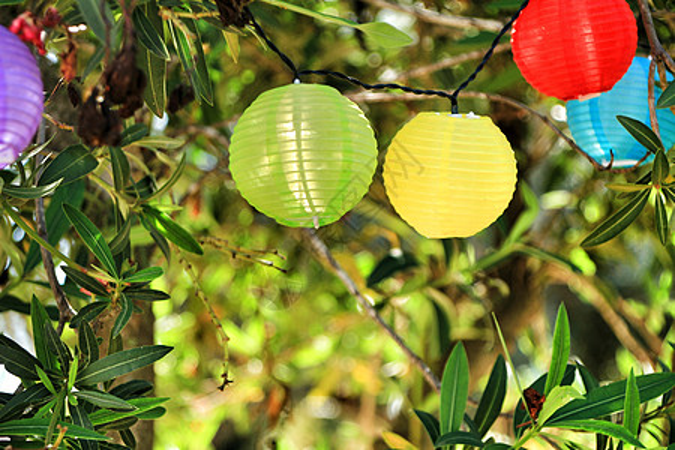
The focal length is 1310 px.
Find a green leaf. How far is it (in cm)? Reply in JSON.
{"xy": [122, 363], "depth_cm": 69.4}
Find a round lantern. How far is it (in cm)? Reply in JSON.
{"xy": [303, 155], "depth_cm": 70.0}
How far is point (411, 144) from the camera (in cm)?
74.2
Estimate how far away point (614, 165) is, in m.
0.824
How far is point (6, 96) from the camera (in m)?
0.622
